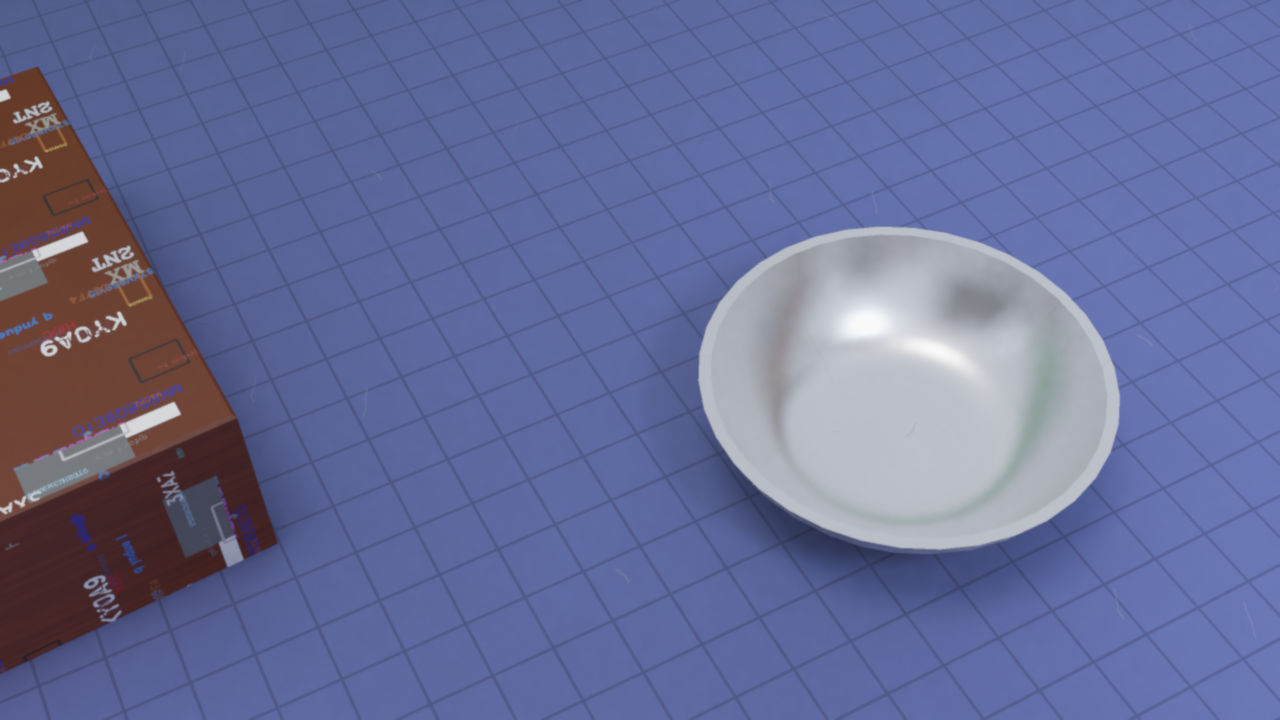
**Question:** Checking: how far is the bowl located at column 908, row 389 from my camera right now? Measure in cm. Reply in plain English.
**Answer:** It's about 42.5 cm away.

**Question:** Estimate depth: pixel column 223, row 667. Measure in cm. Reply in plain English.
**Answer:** It's 37.6 cm away.

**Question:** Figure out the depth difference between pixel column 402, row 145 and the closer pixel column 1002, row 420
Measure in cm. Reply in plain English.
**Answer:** That's about 7.8 cm.

